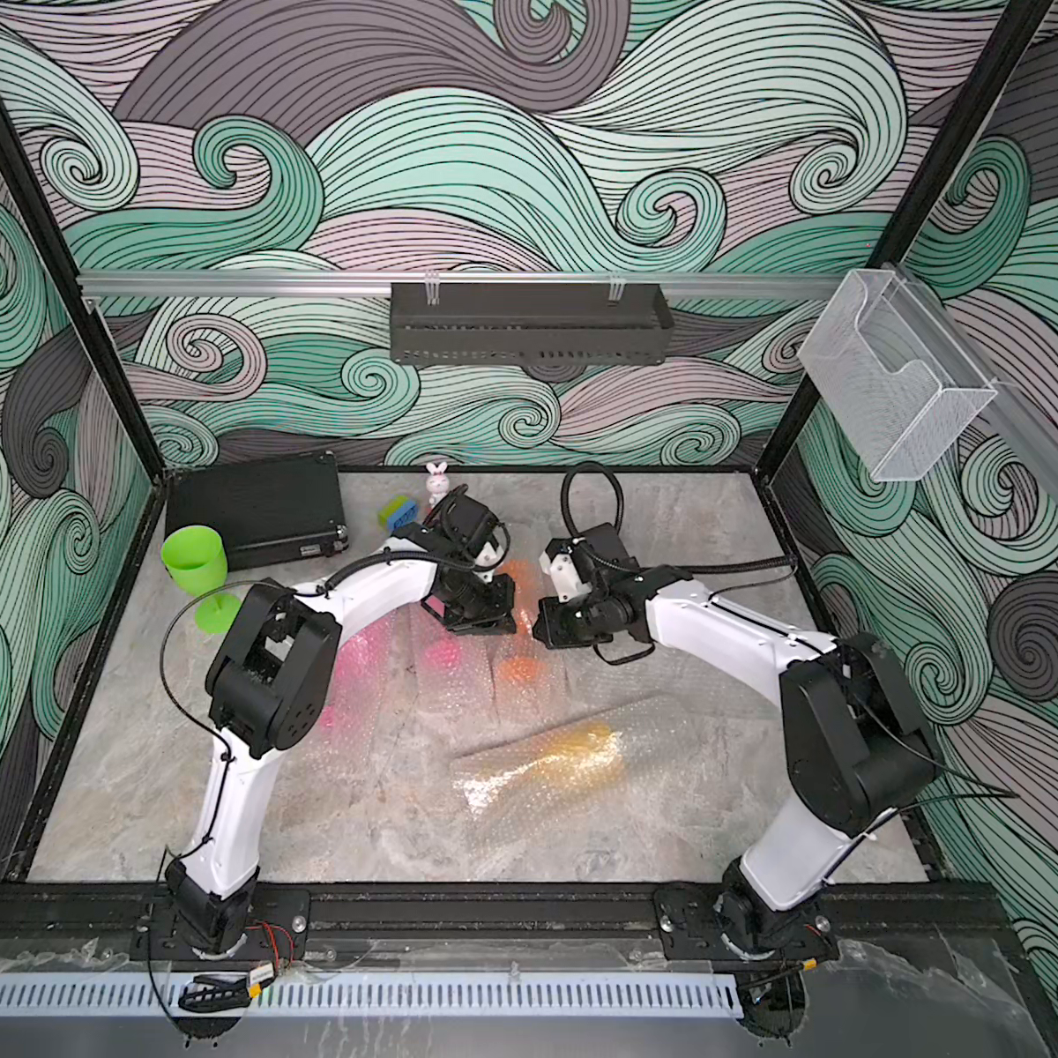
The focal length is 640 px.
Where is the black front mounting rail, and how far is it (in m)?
(864, 911), 0.762 m
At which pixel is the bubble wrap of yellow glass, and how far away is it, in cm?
(642, 767), 80.3 cm
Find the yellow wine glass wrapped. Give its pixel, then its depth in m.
(592, 755), 0.795 m
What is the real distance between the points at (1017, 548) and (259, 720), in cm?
86.5
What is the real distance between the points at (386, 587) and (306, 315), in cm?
58.8
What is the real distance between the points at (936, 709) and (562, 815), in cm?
53.7
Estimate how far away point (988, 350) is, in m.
0.783
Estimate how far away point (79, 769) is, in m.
0.872
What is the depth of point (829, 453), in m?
1.094
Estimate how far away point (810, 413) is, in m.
1.142
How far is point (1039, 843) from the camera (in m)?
0.723
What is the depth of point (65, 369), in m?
0.980
